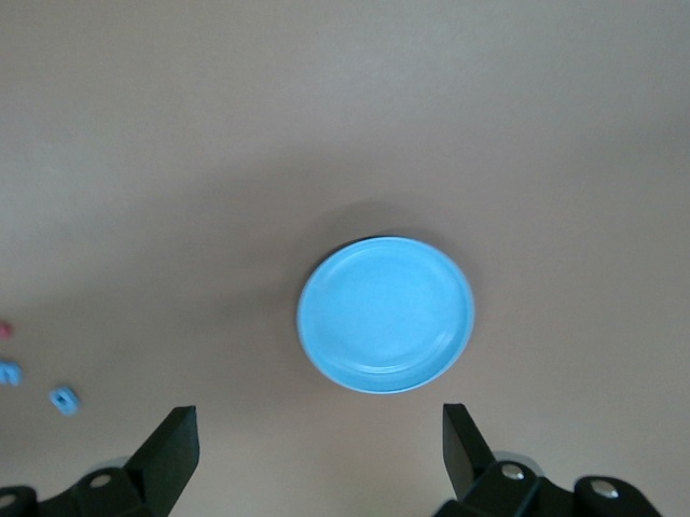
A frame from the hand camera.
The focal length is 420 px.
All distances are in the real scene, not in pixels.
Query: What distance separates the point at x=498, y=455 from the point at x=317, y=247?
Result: 387 millimetres
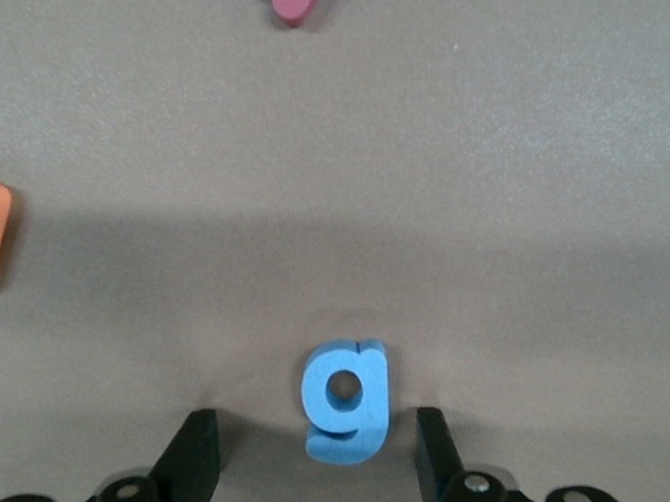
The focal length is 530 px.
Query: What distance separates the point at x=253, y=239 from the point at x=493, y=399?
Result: 82 millimetres
